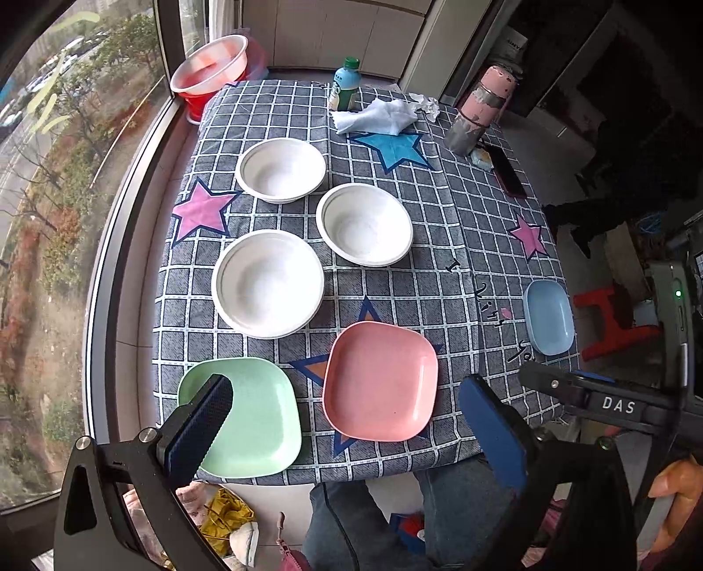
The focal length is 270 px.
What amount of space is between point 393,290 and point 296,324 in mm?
151

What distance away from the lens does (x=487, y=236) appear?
45.3cm

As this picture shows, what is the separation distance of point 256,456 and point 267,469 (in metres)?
0.022

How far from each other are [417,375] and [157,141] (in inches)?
48.78

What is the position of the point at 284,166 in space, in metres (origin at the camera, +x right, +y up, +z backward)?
(-0.100, 0.216, -0.397)

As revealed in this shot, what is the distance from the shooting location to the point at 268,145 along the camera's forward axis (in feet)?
1.186

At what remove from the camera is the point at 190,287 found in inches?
12.69

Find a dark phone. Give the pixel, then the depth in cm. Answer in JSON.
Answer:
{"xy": [505, 169], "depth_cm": 52.1}

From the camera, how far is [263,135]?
0.416 meters

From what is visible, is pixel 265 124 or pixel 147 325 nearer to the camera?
pixel 265 124

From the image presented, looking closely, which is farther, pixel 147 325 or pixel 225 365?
pixel 147 325

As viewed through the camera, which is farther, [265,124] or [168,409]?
[265,124]

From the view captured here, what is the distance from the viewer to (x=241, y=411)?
295mm

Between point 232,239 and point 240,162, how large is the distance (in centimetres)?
11.9

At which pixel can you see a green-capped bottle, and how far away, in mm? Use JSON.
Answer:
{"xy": [345, 88], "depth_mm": 411}

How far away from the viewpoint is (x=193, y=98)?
2.501 feet

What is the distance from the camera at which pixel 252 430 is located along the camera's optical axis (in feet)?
0.951

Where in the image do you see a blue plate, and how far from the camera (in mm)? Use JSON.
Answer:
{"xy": [549, 317], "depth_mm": 434}

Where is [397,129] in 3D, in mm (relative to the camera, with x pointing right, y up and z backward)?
(108, 345, -467)

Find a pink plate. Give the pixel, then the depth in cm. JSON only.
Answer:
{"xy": [381, 381], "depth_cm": 34.6}

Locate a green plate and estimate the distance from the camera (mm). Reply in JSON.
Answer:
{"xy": [259, 422], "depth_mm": 295}

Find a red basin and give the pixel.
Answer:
[211,73]

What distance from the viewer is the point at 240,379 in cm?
30.7
